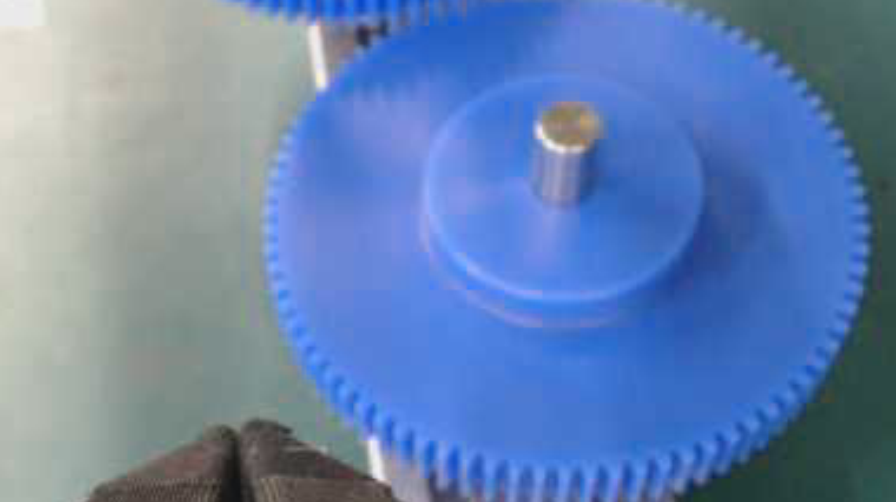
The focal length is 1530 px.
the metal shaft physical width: 1.1 centimetres
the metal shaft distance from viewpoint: 28.5 centimetres
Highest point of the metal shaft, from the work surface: 8.0 centimetres
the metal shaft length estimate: 2.1 centimetres
